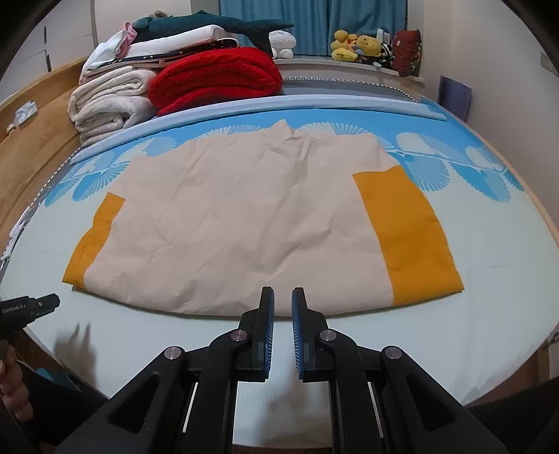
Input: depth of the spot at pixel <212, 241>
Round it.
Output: About 25 centimetres
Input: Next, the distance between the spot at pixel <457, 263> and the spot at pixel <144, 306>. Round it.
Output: About 45 centimetres
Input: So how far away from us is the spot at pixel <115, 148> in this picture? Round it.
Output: About 61 centimetres
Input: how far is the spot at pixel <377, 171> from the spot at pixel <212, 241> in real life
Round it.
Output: About 27 centimetres
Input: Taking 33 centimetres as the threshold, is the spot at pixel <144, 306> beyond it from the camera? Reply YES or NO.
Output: NO
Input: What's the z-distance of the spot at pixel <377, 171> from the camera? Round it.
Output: About 31 centimetres
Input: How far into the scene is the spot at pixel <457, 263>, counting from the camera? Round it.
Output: About 25 centimetres
